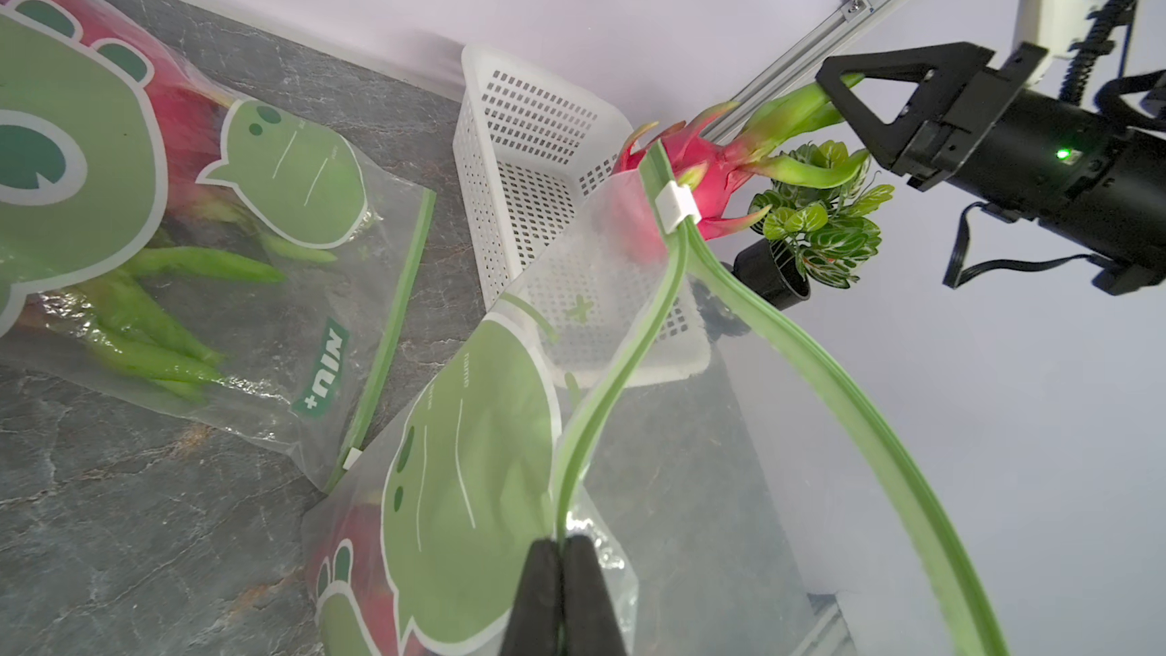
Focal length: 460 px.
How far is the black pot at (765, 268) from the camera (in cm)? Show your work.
Actual size ≈ 8.6 cm
Edges: (752, 245), (788, 307)
Size in pixels = √((788 − 752)² + (307 − 245)²) = 72 px
Distance from the camera = focal length × actual size / size in pixels = 460 × 8.6 / 72 = 54.9 cm
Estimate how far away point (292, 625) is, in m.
0.287
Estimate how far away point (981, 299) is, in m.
0.561
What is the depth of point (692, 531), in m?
0.564
